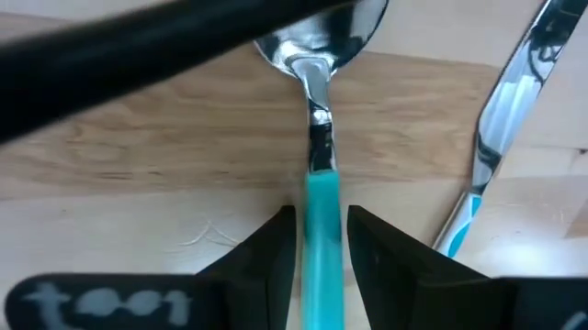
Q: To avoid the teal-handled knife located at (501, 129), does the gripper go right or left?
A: Left
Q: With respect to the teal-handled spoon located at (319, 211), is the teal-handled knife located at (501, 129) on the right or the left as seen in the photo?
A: Right
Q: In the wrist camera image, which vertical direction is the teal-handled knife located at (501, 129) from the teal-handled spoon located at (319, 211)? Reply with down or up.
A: Up
